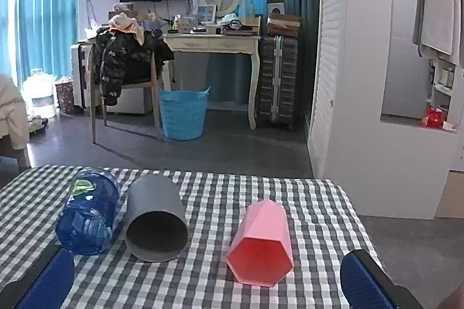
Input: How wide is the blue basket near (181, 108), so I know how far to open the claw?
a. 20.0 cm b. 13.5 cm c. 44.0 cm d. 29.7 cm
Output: d.
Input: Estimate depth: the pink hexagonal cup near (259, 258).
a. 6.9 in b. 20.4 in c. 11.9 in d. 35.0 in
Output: c.
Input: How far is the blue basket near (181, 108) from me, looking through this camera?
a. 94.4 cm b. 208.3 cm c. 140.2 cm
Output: b.
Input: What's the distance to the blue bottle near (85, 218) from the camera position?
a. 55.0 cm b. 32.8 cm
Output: b.
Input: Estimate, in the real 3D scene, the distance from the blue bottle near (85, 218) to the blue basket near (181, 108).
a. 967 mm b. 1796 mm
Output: b.
